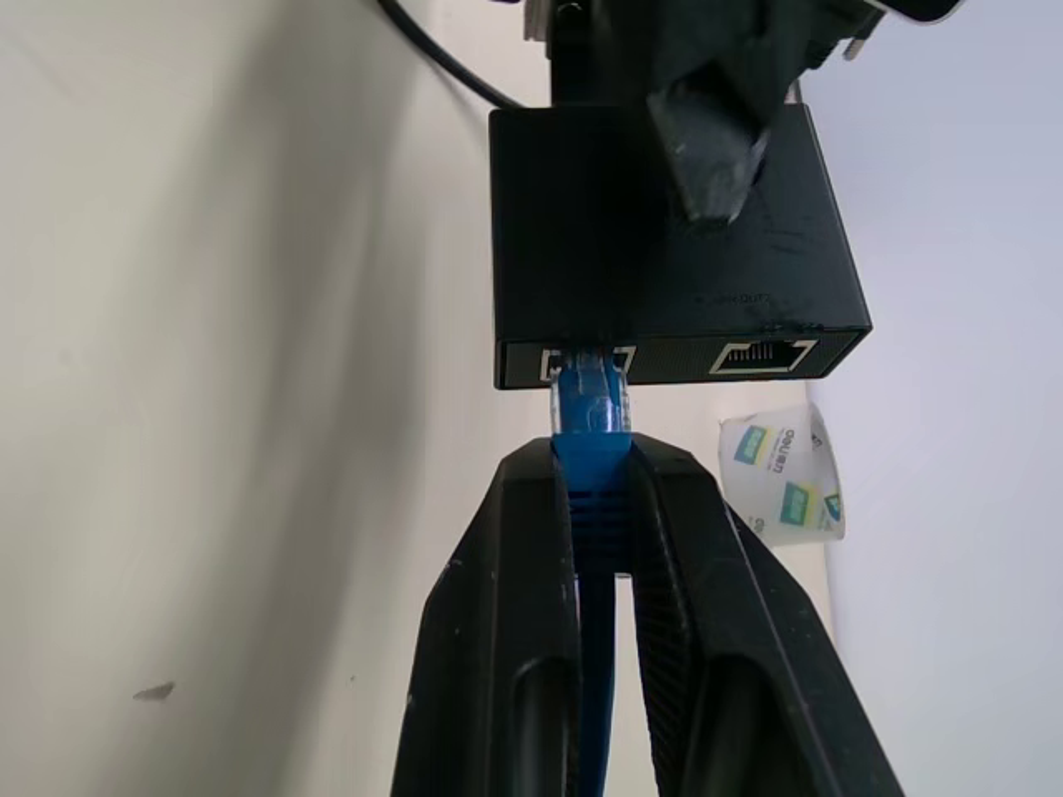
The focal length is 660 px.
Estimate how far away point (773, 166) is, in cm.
10.6
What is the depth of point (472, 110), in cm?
24.8
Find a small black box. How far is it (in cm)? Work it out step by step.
Position in the image: (603, 264)
Opposite edges: (494, 249), (845, 237)
Size in pixels = sqrt((845 - 494)^2 + (249 - 237)^2) = 351 px
Physical size: about 5.4 cm
Distance from the camera = focal length * physical size / size in pixels = 660 * 5.4 / 351 = 10.2 cm
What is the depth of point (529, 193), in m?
0.102
